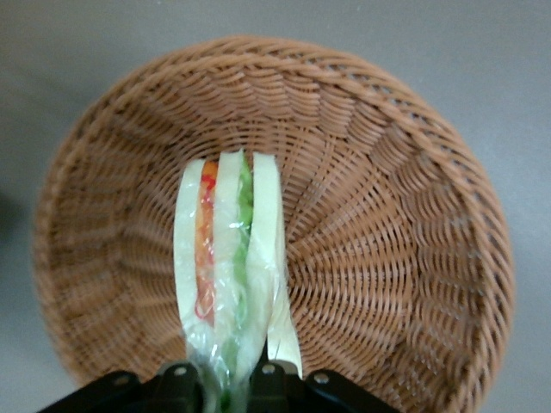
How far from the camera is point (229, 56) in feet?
0.559

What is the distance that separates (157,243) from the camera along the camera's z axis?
0.247 m

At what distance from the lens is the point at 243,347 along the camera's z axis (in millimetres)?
128

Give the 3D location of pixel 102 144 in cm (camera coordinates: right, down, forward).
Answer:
(-10.8, -4.1, 20.5)

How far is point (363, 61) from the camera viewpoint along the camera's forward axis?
163mm

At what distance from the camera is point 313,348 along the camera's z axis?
9.60 inches

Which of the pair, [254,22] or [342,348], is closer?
[254,22]

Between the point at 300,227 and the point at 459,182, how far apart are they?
0.100 m

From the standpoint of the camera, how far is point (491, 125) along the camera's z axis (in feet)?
0.686

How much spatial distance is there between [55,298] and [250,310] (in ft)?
0.553

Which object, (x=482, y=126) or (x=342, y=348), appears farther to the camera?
(x=342, y=348)

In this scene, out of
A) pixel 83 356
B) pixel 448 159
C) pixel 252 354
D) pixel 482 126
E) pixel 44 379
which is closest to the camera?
pixel 252 354

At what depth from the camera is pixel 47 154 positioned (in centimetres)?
26.2

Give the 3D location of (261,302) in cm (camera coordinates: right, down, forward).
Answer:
(-0.7, 3.7, 13.5)

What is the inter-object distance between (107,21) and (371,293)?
0.265 metres

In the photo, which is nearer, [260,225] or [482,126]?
[260,225]

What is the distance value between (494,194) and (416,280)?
0.082 metres

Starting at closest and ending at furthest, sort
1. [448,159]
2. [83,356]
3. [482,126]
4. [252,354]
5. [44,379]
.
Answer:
[252,354], [448,159], [482,126], [83,356], [44,379]

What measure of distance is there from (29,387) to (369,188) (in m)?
0.356

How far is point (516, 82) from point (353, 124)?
10.6cm

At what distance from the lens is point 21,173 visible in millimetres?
269

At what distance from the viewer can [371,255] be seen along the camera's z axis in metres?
0.222

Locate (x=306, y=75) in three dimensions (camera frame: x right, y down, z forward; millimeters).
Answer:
(15, -68, 167)
